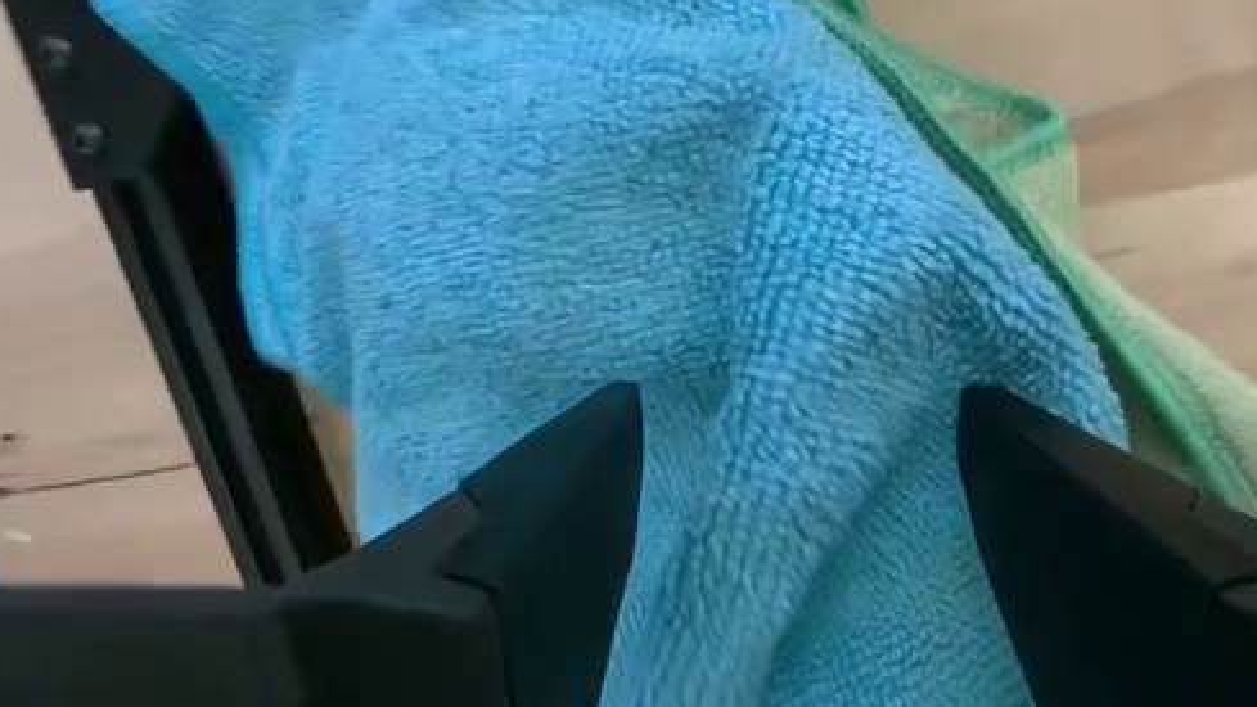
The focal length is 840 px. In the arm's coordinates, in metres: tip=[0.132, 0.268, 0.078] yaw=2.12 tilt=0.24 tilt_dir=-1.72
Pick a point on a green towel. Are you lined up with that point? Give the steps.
Green towel: pixel (1212, 428)
Where the gripper would land: (812, 427)
Gap right in the picture ≈ 0.060 m
Gap up in the picture ≈ -0.009 m
Picture right, in the arm's axes = (cos(yaw), sin(yaw)) = (cos(2.12), sin(2.12)) = (-0.522, 0.853)
Picture up, in the arm's axes = (-sin(yaw), cos(yaw)) = (-0.853, -0.522)
Move = gap right × picture right + gap up × picture up = 0.060 × (-0.522, 0.853) + (-0.009) × (-0.853, -0.522) = (-0.024, 0.056) m
Goal = tip + move = (0.132, 0.268) + (-0.024, 0.056) = (0.108, 0.324) m
Length of the move = √((-0.024)² + 0.056²) = 0.061 m
Lined up (within 0.02 m)? 0.061 ≥ 0.02, so no
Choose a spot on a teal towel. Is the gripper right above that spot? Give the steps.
Teal towel: pixel (589, 183)
Where the gripper would land: (812, 427)
Gap right in the picture ≈ -0.036 m
Gap up in the picture ≈ 0.030 m
Picture right, in the arm's axes = (cos(yaw), sin(yaw)) = (cos(2.12), sin(2.12)) = (-0.522, 0.853)
Picture up, in the arm's axes = (-sin(yaw), cos(yaw)) = (-0.853, -0.522)
Move = gap right × picture right + gap up × picture up = -0.036 × (-0.522, 0.853) + 0.030 × (-0.853, -0.522) = (-0.007, -0.046) m
Goal = tip + move = (0.132, 0.268) + (-0.007, -0.046) = (0.125, 0.222) m
Length of the move = √((-0.007)² + (-0.046)²) = 0.047 m
Lined up (within 0.02 m)? 0.047 ≥ 0.02, so no
